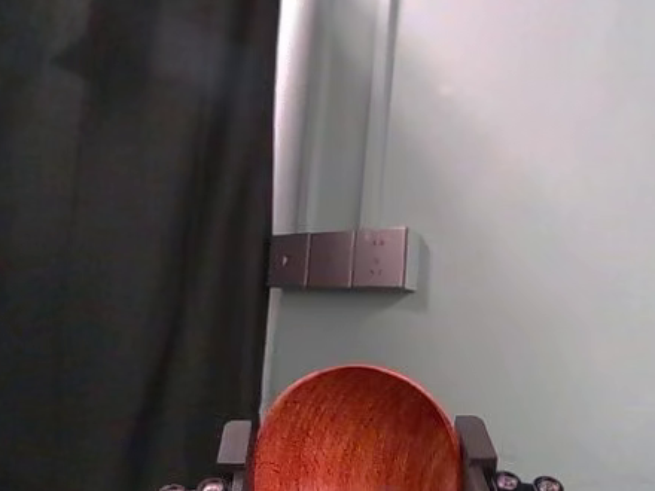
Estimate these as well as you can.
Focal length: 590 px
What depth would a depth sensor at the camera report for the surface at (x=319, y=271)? 34.9in
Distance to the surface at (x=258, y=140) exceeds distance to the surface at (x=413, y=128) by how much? 5.2in
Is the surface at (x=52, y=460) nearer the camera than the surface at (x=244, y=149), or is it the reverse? the surface at (x=52, y=460)
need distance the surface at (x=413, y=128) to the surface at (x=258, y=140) 10.9in
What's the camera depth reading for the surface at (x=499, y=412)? 28.8in
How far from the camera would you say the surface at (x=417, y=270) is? 32.4in
